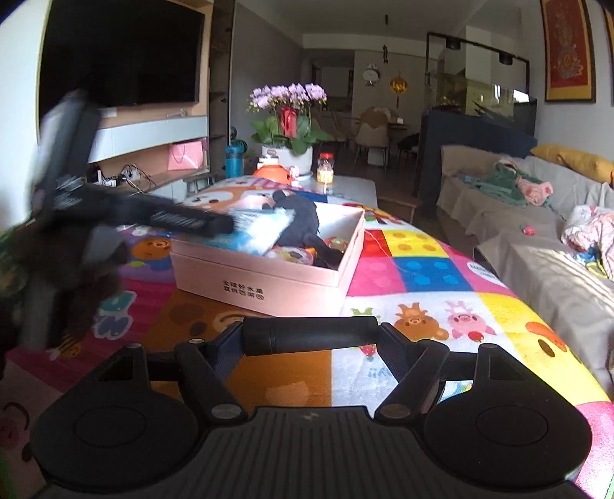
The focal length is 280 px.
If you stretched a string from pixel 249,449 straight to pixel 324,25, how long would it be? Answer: about 574.6 cm
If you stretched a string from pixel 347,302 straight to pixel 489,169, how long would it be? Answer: about 190.7 cm
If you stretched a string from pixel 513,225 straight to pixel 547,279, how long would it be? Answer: about 43.3 cm
